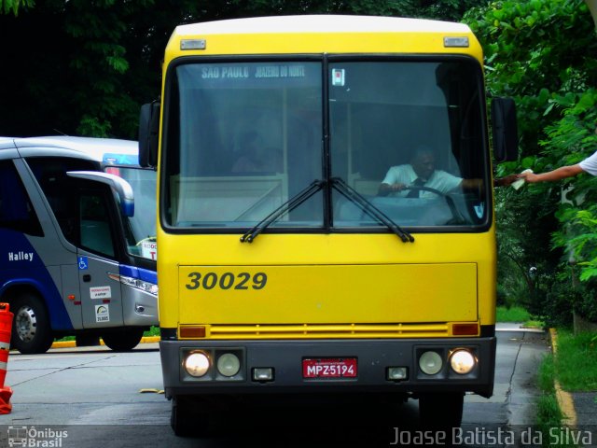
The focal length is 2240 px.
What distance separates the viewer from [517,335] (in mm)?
53812

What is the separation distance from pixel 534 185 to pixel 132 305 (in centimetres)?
1676

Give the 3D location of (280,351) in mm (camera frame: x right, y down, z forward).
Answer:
(-118, 825, 14516)

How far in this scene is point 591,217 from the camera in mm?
13680

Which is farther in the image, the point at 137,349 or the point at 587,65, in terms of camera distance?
the point at 137,349

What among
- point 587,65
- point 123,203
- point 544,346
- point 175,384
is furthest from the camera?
point 544,346

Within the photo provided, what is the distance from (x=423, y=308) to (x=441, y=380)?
50 centimetres

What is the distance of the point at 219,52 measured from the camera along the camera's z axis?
599 inches

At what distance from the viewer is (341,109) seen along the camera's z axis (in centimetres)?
1515

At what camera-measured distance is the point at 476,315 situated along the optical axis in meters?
14.7

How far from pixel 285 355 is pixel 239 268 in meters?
0.66

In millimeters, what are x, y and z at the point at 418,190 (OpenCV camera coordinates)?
(802, -222, 14984)

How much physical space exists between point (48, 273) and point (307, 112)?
2083 cm

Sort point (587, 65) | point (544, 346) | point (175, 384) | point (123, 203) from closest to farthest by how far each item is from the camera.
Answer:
point (175, 384)
point (587, 65)
point (123, 203)
point (544, 346)

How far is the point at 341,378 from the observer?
1455cm

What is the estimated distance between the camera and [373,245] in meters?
14.8

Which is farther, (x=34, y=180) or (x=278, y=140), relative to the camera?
(x=34, y=180)

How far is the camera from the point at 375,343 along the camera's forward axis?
1455cm

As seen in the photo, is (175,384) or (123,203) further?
(123,203)

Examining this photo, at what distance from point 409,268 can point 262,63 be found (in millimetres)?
1775

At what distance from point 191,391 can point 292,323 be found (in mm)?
795

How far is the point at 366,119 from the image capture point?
15.1 meters

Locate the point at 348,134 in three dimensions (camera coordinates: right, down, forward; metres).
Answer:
(0.34, -0.60, 15.10)
